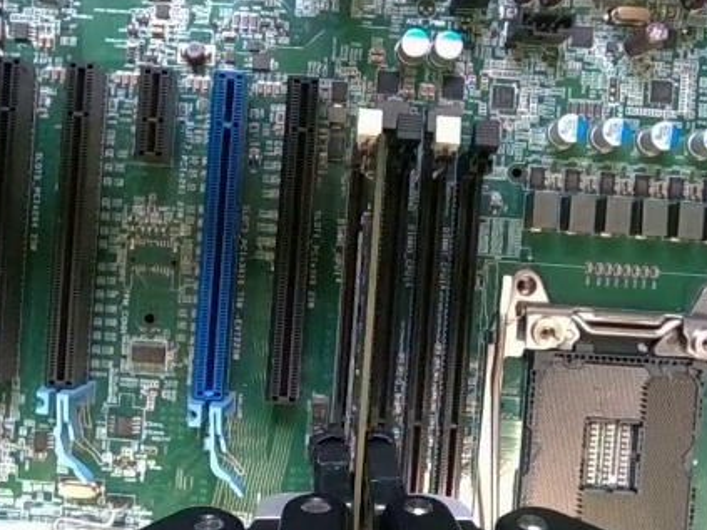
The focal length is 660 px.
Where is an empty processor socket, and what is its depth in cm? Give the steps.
Position in the image: (610, 438)
Edge pixels: (529, 443), (688, 456)
Size in the image = √((688 - 529)² + (456 - 443)²) = 160 px
Physical size ≈ 4.7 cm
Depth = focal length × physical size / size in the image = 660 × 4.7 / 160 = 19.4 cm
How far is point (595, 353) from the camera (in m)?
0.19
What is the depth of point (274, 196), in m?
0.19
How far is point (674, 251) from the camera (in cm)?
18.9
